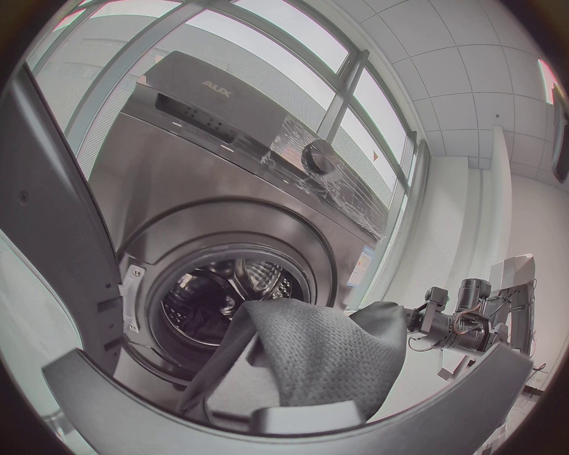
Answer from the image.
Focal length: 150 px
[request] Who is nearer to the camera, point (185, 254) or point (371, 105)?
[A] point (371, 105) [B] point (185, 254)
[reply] [B]
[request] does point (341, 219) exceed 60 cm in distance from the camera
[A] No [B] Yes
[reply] [A]
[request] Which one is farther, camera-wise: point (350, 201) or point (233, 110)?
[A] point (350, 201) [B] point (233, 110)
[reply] [A]
